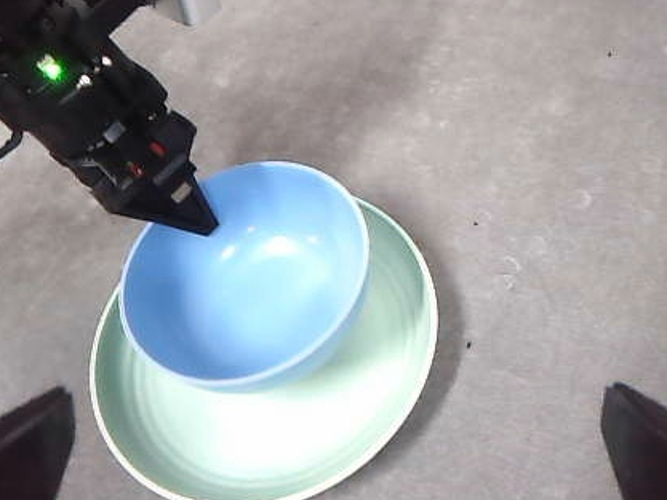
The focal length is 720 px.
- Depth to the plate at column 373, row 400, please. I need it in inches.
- 15.5 in
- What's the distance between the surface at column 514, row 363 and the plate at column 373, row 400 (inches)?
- 3.1 in
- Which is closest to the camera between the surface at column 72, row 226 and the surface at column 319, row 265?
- the surface at column 319, row 265
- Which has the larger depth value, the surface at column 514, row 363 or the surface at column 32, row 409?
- the surface at column 514, row 363
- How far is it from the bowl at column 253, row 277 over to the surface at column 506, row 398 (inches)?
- 6.2 in
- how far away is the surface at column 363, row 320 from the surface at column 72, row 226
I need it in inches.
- 9.0 in
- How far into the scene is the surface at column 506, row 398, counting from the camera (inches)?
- 14.9 in
